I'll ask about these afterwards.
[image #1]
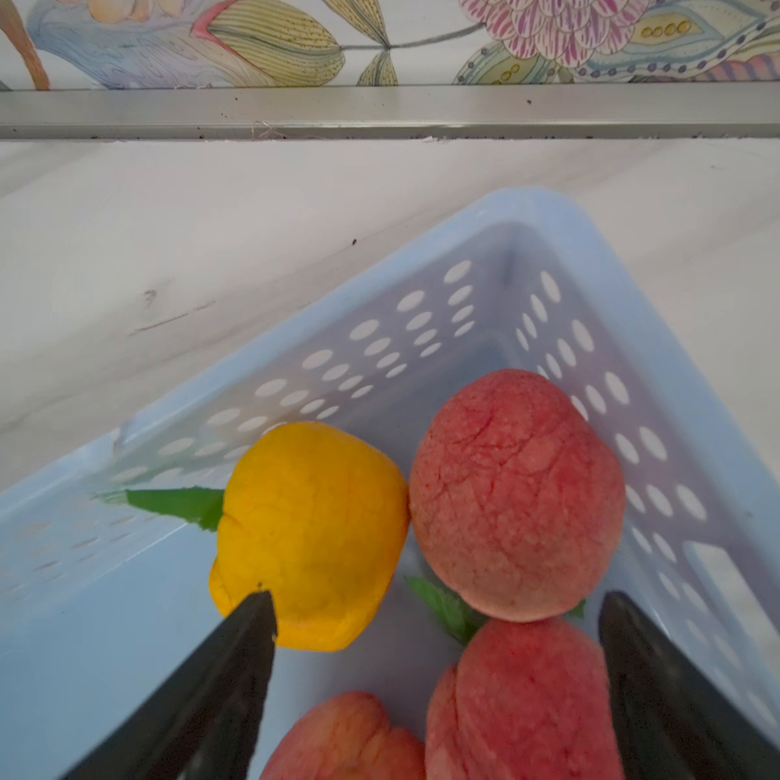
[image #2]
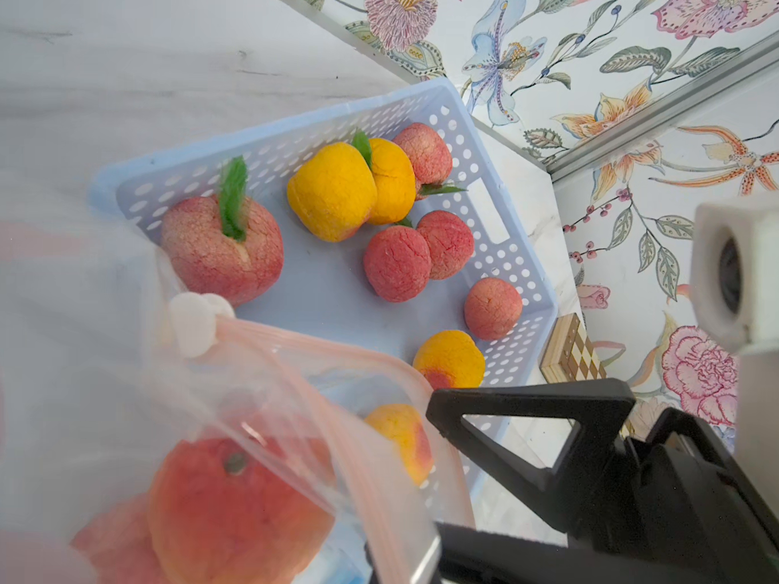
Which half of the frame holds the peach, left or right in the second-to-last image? right
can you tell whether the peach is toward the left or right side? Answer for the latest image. left
